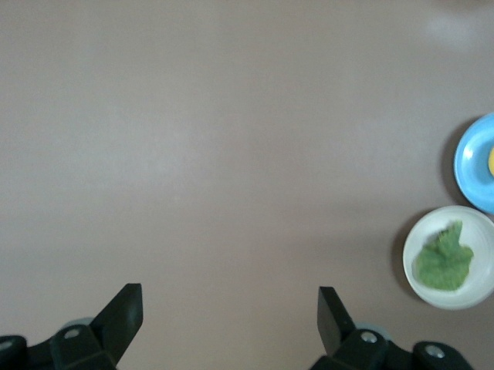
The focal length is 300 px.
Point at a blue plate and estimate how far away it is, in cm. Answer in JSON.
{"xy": [472, 166], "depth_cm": 57.1}
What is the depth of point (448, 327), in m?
0.60
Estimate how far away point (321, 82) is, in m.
0.58
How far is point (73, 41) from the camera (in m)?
0.58
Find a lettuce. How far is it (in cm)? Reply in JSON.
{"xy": [443, 258], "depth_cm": 57.7}
